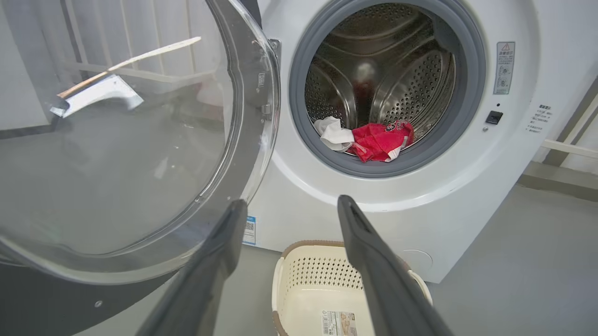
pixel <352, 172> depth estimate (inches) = 18.3
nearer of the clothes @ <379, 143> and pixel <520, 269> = clothes @ <379, 143>
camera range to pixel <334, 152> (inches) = 19.0
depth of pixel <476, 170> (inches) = 15.9
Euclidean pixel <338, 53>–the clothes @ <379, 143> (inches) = 11.8
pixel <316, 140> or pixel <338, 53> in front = pixel <316, 140>
